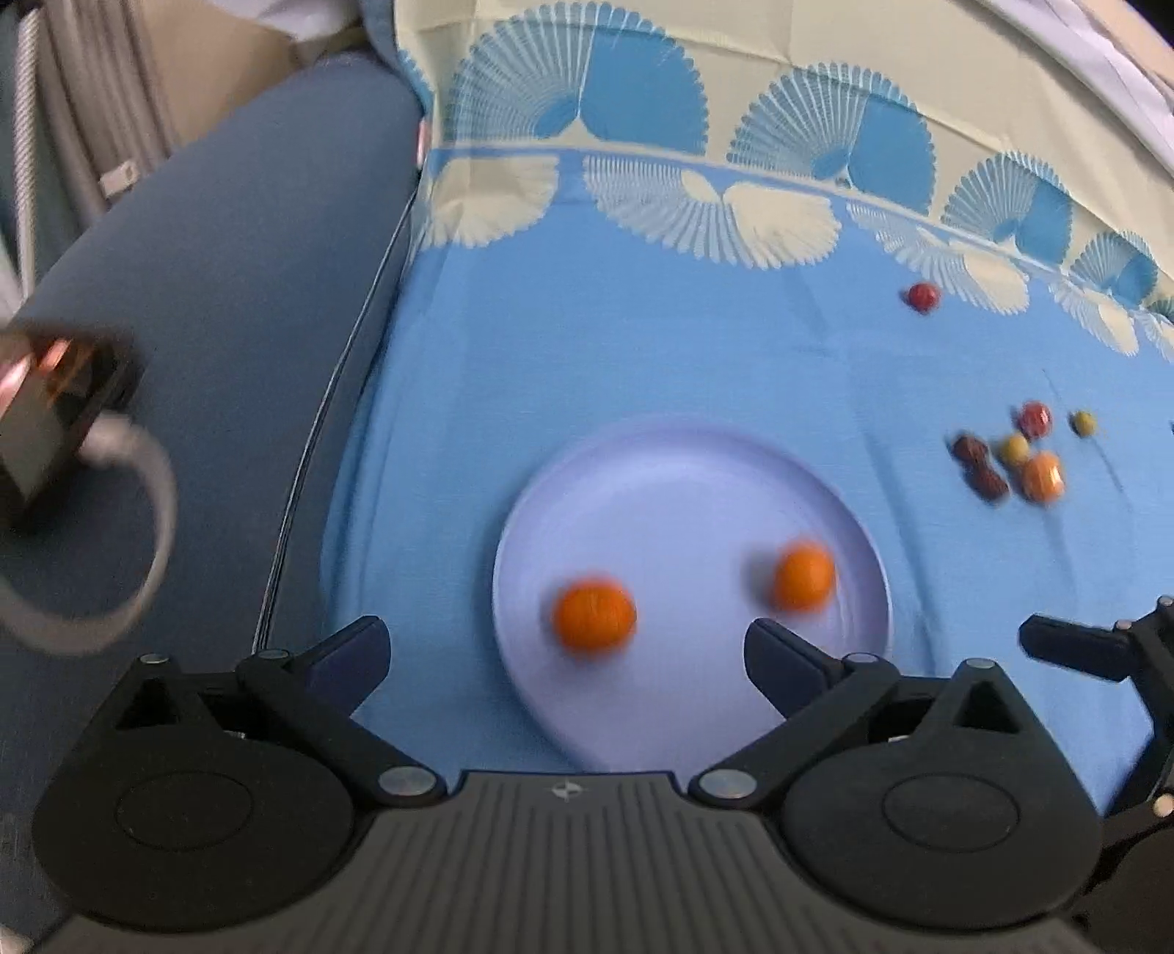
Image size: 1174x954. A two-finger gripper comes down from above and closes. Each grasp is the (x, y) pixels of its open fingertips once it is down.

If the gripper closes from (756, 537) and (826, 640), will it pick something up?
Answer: Yes

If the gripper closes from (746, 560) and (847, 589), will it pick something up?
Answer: Yes

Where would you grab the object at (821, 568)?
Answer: [[762, 547], [833, 622]]

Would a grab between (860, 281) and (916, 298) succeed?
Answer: No

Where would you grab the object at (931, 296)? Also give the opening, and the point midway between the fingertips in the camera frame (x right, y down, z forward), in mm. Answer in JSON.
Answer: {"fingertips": [[904, 283], [939, 321]], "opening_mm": 56, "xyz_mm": [331, -179, 418]}

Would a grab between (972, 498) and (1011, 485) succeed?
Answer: Yes

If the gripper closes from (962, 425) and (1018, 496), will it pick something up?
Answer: No

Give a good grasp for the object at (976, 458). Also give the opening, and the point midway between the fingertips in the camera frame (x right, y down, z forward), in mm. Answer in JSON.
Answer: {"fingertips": [[956, 430], [1000, 509]], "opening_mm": 70, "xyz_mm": [295, -16, 316]}

